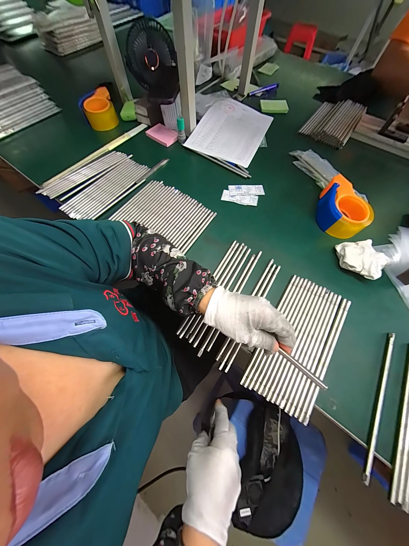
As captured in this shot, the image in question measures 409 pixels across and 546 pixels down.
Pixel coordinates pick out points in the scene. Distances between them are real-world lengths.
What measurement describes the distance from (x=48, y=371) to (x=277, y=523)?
64.2 centimetres

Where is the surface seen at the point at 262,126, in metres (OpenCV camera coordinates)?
(0.199, -0.504, 0.611)

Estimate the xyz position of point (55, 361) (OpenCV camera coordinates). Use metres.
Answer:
(-0.131, 0.077, 0.155)

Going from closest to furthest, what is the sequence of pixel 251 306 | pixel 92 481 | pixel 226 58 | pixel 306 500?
pixel 92 481 < pixel 251 306 < pixel 306 500 < pixel 226 58

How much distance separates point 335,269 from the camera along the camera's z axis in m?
0.402

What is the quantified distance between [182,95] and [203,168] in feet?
0.662

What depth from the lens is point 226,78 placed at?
28.67 inches

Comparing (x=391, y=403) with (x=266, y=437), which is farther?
(x=266, y=437)

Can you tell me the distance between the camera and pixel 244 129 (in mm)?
596

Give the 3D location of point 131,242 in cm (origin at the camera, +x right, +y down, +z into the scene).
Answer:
(-11.3, -4.7, 27.5)

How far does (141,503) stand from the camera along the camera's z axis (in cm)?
73.1

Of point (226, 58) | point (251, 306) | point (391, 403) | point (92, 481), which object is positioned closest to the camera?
point (92, 481)

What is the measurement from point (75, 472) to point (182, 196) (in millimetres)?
498

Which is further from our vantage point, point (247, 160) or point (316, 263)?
point (247, 160)

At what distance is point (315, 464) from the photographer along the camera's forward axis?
48.1 cm

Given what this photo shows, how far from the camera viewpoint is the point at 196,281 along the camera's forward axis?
0.784ft

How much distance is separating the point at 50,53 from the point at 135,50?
28.98 inches

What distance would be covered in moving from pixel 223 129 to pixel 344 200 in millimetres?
437

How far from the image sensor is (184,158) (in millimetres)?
568

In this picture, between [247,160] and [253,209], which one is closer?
[253,209]

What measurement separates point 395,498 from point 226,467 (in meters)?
0.241

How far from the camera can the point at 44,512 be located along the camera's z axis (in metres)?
0.109

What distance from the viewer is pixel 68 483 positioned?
0.405ft
